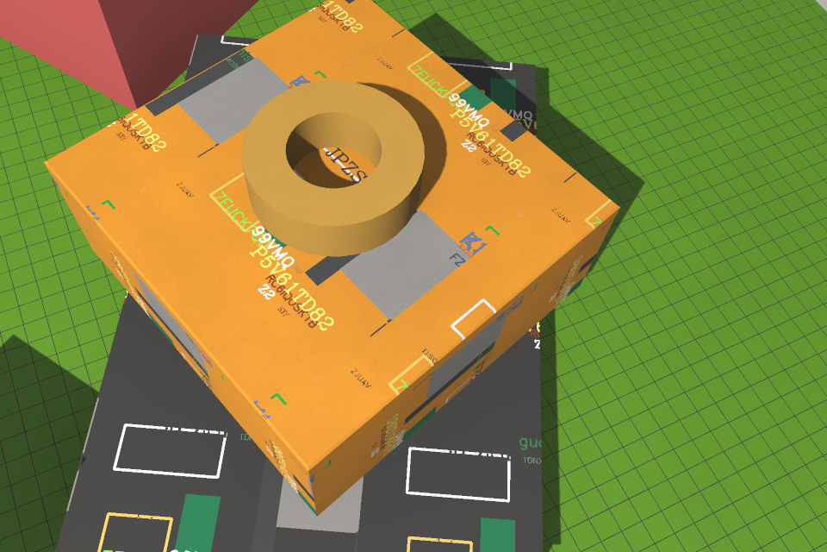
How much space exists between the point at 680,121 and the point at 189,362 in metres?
0.28

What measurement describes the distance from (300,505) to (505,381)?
0.302ft

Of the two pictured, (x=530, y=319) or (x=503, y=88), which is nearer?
(x=530, y=319)

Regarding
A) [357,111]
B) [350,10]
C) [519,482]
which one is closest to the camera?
[357,111]

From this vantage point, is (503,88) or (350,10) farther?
(503,88)

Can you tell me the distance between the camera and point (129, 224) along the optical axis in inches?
10.58

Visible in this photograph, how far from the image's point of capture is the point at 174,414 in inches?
11.82

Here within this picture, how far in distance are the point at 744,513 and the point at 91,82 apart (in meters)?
0.37

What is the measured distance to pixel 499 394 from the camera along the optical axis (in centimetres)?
31.2

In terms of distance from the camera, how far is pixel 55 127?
0.40m

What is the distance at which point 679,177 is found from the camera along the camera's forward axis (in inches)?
15.99

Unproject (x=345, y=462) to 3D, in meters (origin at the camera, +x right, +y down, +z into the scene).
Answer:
(-0.022, 0.061, 0.259)

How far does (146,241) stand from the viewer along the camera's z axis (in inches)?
10.47

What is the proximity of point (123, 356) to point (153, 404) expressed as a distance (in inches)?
0.95

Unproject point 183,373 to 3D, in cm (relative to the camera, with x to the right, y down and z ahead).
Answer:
(-8.9, 3.8, 30.8)

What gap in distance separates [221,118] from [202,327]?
85 millimetres

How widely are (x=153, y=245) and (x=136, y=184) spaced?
0.087 feet

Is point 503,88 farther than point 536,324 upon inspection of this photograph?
Yes

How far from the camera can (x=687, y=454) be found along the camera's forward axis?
1.097 feet

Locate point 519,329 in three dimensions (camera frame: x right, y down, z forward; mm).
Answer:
(41, 21, 310)

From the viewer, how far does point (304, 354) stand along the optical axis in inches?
9.83

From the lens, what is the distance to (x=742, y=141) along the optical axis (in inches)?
16.55

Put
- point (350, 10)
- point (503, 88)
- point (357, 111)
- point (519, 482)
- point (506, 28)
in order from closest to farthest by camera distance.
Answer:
point (357, 111)
point (519, 482)
point (350, 10)
point (503, 88)
point (506, 28)
